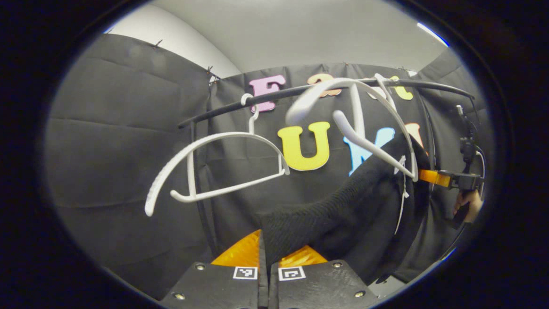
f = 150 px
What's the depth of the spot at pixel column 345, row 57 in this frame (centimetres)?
185.2 centimetres, roughly.
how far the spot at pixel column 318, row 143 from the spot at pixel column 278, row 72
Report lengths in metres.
That's roughly 0.755 metres.
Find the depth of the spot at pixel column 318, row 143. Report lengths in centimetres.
It's 83.3 centimetres away.
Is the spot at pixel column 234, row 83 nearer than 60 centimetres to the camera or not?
No.
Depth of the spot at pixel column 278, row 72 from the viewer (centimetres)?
About 106.8 centimetres.
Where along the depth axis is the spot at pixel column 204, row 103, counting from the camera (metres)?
The spot at pixel column 204, row 103 sits about 1.085 metres away.
